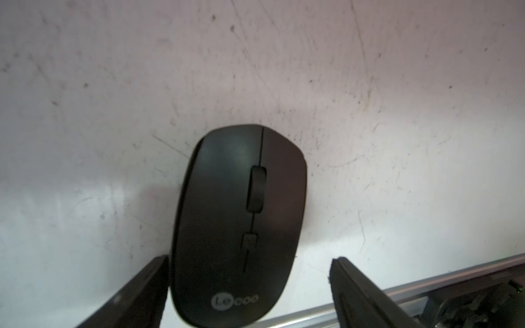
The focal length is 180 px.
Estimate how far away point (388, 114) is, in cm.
11.4
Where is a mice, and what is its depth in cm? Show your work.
Position in the image: (241, 208)
Edge pixels: (176, 216), (298, 239)
Span in the image = sqrt((298 - 176)^2 + (239 - 216)^2) = 124 px
Actual span: about 6.0 cm
Distance from the camera = focal length * actual span / span in the image = 180 * 6.0 / 124 = 8.7 cm
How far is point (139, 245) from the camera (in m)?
0.093
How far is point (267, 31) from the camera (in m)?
0.082
